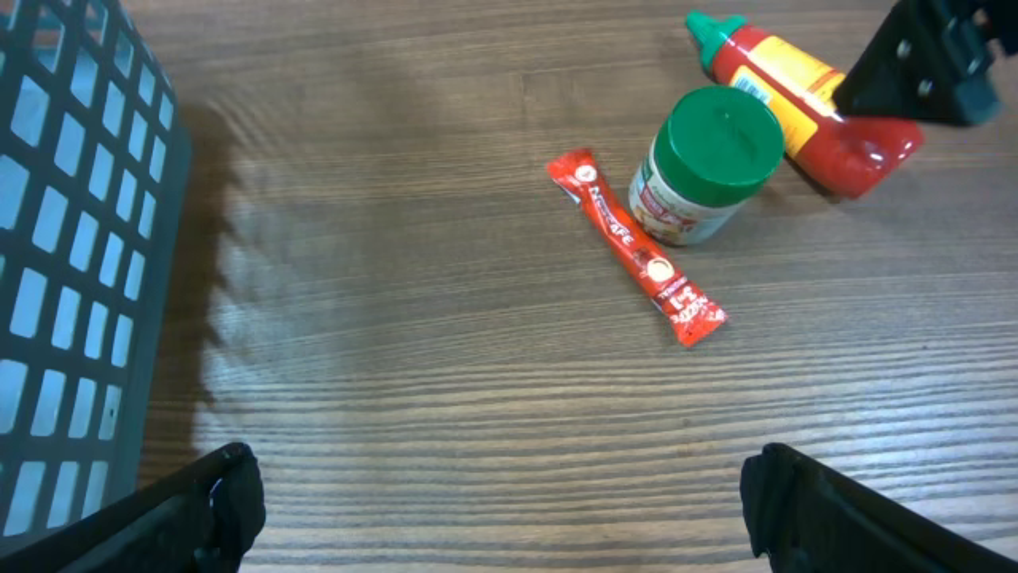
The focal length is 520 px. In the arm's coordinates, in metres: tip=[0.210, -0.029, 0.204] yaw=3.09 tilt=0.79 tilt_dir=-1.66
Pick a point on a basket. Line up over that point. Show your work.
Basket: at (93, 134)
Where the gripper would land: (494, 468)
Gap right in the picture ≈ -0.193 m
Gap up in the picture ≈ 0.147 m
Picture right, in the arm's axes = (cos(yaw), sin(yaw)) = (cos(3.09), sin(3.09)) = (-0.999, 0.052)
Picture up, in the arm's axes = (-sin(yaw), cos(yaw)) = (-0.052, -0.999)
Move = gap right × picture right + gap up × picture up = -0.193 × (-0.999, 0.052) + 0.147 × (-0.052, -0.999) = (0.185, -0.157) m
Target = tip + move = (0.210, -0.029) + (0.185, -0.157) = (0.395, -0.186) m
Distance to move = √(0.185² + (-0.157)²) = 0.243 m
Lined up before moving (within 0.02 m)? 0.243 ≥ 0.02, so no
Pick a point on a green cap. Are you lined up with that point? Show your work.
Green cap: at (719, 144)
Where the gripper would land: (494, 468)
Gap right in the picture ≈ 0.119 m
Gap up in the picture ≈ 0.168 m
Picture right, in the arm's axes = (cos(yaw), sin(yaw)) = (cos(3.09), sin(3.09)) = (-0.999, 0.052)
Picture up, in the arm's axes = (-sin(yaw), cos(yaw)) = (-0.052, -0.999)
Move = gap right × picture right + gap up × picture up = 0.119 × (-0.999, 0.052) + 0.168 × (-0.052, -0.999) = (-0.128, -0.162) m
Target = tip + move = (0.210, -0.029) + (-0.128, -0.162) = (0.082, -0.191) m
Distance to move = √((-0.128)² + (-0.162)²) = 0.206 m
Lined up (within 0.02 m)? 0.206 ≥ 0.02, so no
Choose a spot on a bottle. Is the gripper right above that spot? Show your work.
Bottle: at (847, 150)
Where the gripper would land: (494, 468)
Gap right in the picture ≈ 0.223 m
Gap up in the picture ≈ 0.194 m
Picture right, in the arm's axes = (cos(yaw), sin(yaw)) = (cos(3.09), sin(3.09)) = (-0.999, 0.052)
Picture up, in the arm's axes = (-sin(yaw), cos(yaw)) = (-0.052, -0.999)
Move = gap right × picture right + gap up × picture up = 0.223 × (-0.999, 0.052) + 0.194 × (-0.052, -0.999) = (-0.233, -0.182) m
Target = tip + move = (0.210, -0.029) + (-0.233, -0.182) = (-0.023, -0.211) m
Distance to move = √((-0.233)² + (-0.182)²) = 0.296 m
Lined up (within 0.02 m)? 0.296 ≥ 0.02, so no
